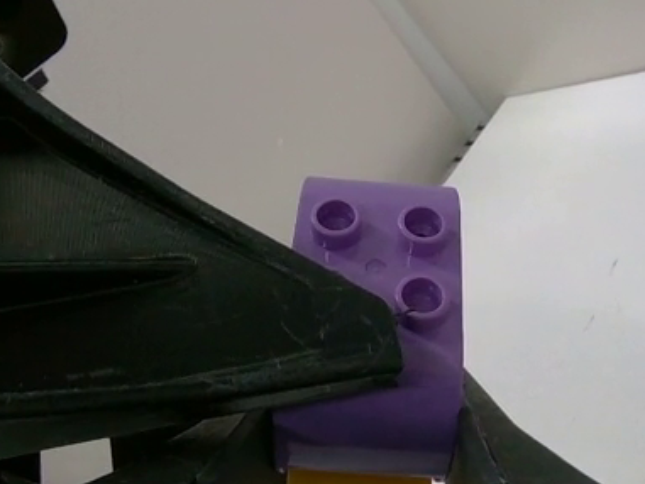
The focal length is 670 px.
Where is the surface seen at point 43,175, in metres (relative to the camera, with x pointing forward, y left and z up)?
(0.116, 0.046, 0.011)

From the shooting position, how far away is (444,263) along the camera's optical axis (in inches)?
4.91

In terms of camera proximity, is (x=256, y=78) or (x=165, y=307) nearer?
(x=165, y=307)

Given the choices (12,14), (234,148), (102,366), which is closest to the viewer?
(102,366)

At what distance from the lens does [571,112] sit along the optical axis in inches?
28.69

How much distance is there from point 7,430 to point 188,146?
655mm

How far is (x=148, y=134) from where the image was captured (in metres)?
0.704

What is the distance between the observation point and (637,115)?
0.639 meters

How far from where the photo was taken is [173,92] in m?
0.718

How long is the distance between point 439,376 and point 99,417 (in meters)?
0.055

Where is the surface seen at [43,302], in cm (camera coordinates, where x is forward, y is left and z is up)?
(10.4, 4.2, -0.9)

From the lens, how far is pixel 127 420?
9.5 centimetres

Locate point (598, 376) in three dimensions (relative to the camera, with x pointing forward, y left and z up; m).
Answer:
(0.451, -0.197, -0.095)

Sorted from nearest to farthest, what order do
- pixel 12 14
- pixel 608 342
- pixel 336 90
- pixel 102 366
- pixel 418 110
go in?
pixel 102 366
pixel 12 14
pixel 608 342
pixel 336 90
pixel 418 110

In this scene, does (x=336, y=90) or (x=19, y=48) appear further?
(x=336, y=90)

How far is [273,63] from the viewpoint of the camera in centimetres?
77.5

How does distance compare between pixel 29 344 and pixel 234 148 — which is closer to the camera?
pixel 29 344

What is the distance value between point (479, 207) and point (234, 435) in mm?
647

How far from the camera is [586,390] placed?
17.72 inches

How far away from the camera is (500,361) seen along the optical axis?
1.739 ft

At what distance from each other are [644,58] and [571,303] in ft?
1.018

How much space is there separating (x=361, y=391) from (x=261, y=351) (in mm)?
21

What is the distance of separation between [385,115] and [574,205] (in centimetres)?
31.5
